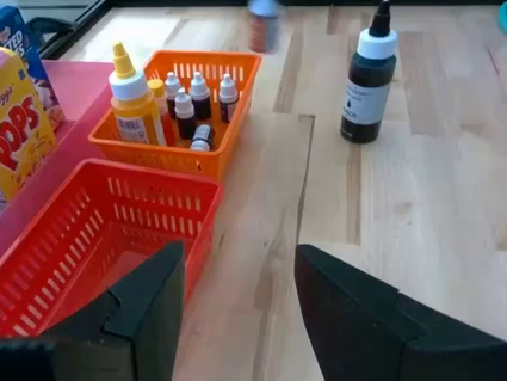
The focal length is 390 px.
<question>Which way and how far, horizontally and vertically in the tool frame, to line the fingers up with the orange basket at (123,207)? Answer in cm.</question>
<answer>Shift 7.5 cm left and 5.9 cm down.</answer>
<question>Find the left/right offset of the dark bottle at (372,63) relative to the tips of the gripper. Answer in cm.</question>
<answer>Maybe 12.1 cm right.</answer>
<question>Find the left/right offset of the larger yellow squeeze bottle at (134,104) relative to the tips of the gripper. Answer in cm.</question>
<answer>Maybe 6.5 cm left.</answer>
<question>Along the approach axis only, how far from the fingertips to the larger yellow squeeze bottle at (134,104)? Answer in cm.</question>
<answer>20.0 cm from the fingertips.</answer>
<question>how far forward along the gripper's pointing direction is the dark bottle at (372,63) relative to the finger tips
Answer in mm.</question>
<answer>About 222 mm along the axis.</answer>
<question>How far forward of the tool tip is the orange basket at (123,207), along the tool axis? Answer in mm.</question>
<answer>Around 182 mm forward.</answer>
